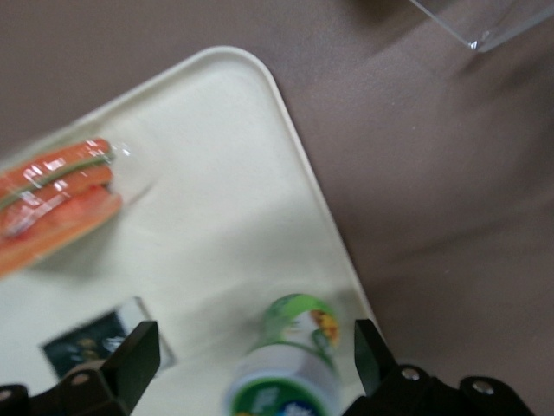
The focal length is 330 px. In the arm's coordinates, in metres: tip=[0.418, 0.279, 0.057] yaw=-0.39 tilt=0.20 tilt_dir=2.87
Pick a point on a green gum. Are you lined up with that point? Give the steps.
Green gum: at (291, 363)
Where the gripper would land: (286, 273)
Gap right in the picture ≈ 0.015 m
Gap up in the picture ≈ -0.015 m
Picture right, in the arm's axes = (cos(yaw), sin(yaw)) = (cos(-0.39), sin(-0.39)) = (0.925, -0.380)
Picture up, in the arm's axes = (-sin(yaw), cos(yaw)) = (0.380, 0.925)
Move = gap right · picture right + gap up · picture up = 0.015 · (0.925, -0.380) + (-0.015) · (0.380, 0.925) = (0.008, -0.020) m
New position = tip + move = (0.418, 0.279) + (0.008, -0.020) = (0.426, 0.259) m
Length of the move = √(0.008² + (-0.020)²) = 0.022 m
Lined up (within 0.02 m)? 0.022 ≥ 0.02, so no
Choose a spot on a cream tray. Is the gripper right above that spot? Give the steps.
Cream tray: at (216, 174)
Where the gripper would land: (286, 273)
Gap right in the picture ≈ -0.045 m
Gap up in the picture ≈ 0.066 m
Picture right, in the arm's axes = (cos(yaw), sin(yaw)) = (cos(-0.39), sin(-0.39)) = (0.925, -0.380)
Picture up, in the arm's axes = (-sin(yaw), cos(yaw)) = (0.380, 0.925)
Move = gap right · picture right + gap up · picture up = -0.045 · (0.925, -0.380) + 0.066 · (0.380, 0.925) = (-0.017, 0.078) m
New position = tip + move = (0.418, 0.279) + (-0.017, 0.078) = (0.401, 0.357) m
Length of the move = √((-0.017)² + 0.078²) = 0.080 m
Lined up (within 0.02 m)? 0.080 ≥ 0.02, so no
